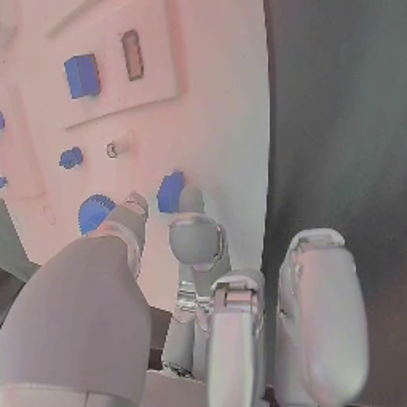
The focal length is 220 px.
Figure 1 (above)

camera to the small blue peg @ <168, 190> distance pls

Roughly 0.134 m from the viewpoint.

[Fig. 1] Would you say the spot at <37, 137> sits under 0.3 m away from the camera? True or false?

true

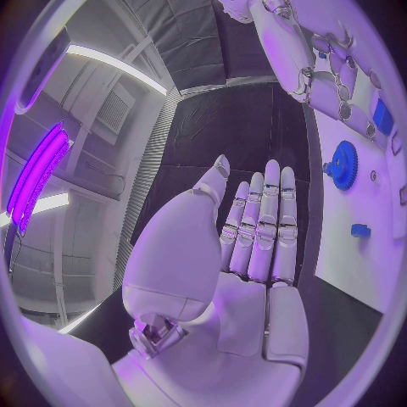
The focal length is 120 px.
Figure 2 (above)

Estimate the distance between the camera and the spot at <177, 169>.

The camera is 1.031 m from the spot at <177, 169>.

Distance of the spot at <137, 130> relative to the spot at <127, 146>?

About 0.270 m, straight-line.

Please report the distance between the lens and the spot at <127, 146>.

1.548 m from the camera.

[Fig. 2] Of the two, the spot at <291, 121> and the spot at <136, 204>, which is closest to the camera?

The spot at <291, 121> is closer to the camera.

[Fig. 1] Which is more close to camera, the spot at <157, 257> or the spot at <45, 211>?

The closer one is the spot at <157, 257>.

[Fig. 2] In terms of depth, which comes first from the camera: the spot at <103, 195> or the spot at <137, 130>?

Looks like the spot at <103, 195>.

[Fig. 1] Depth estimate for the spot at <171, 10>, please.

It's 0.110 m away.

